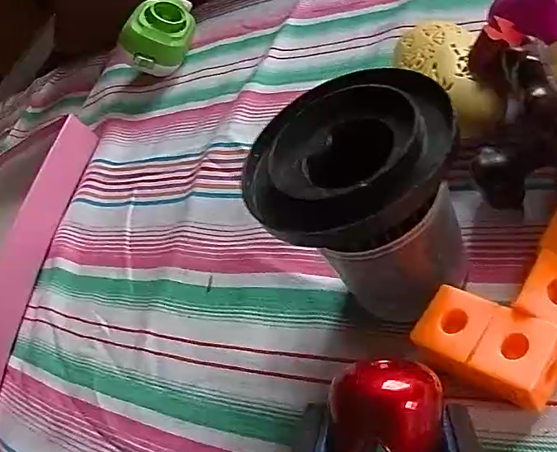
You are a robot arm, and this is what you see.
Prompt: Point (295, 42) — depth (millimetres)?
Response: ~298 mm

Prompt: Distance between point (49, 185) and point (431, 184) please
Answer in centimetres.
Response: ~27.2 cm

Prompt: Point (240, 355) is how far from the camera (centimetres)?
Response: ~18.7 cm

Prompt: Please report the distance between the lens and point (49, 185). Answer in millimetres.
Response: ~309 mm

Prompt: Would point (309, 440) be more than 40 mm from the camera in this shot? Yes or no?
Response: yes

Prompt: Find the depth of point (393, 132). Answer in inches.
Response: ~5.0 in

